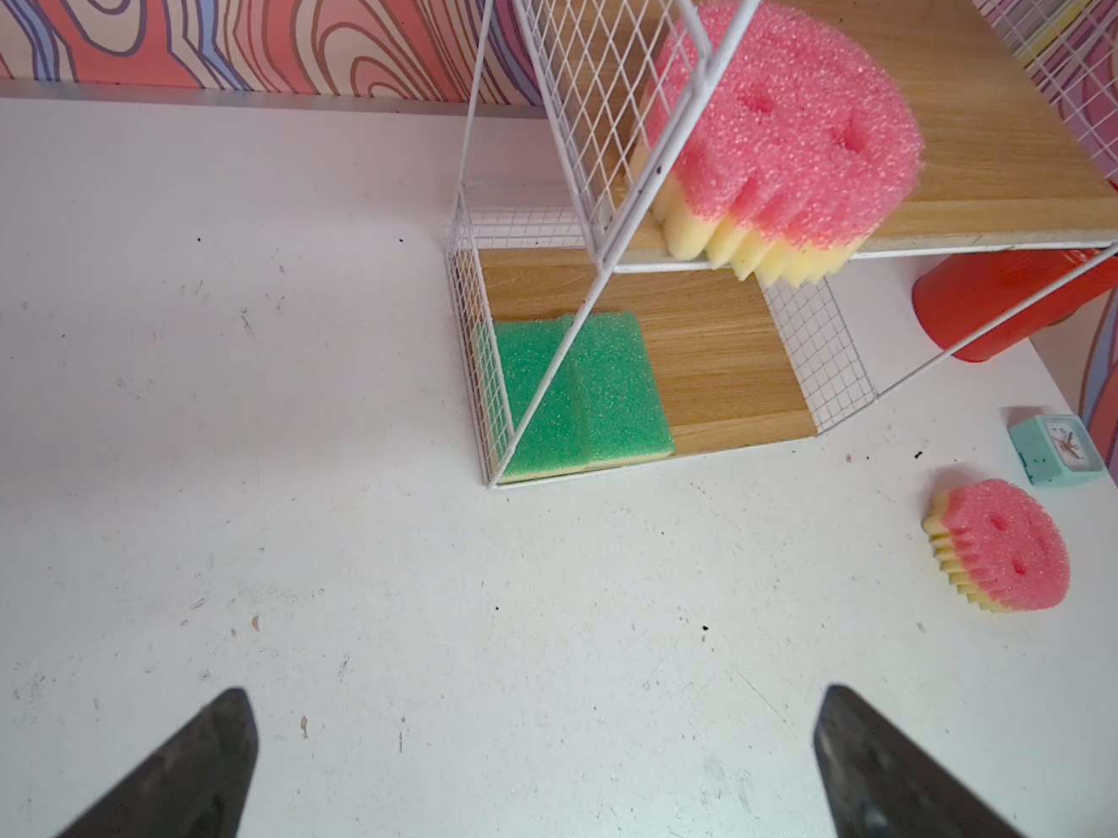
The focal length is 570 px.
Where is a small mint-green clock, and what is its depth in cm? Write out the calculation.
Pixel: (1052, 442)
Edges: (1024, 464), (1088, 436)
Apparent size = sqrt((1088 - 1024)^2 + (464 - 436)^2) = 70 px
True size: about 6.5 cm
Distance = focal length * true size / apparent size = 570 * 6.5 / 70 = 52.9 cm
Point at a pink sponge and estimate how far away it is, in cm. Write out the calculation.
Pixel: (996, 541)
Edges: (944, 571), (1054, 525)
Apparent size = sqrt((1054 - 944)^2 + (571 - 525)^2) = 119 px
True size: about 10.2 cm
Distance = focal length * true size / apparent size = 570 * 10.2 / 119 = 48.9 cm
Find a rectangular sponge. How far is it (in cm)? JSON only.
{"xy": [599, 424], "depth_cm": 41.9}
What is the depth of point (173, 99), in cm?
49.2
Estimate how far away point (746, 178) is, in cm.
18.0
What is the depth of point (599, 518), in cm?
42.5
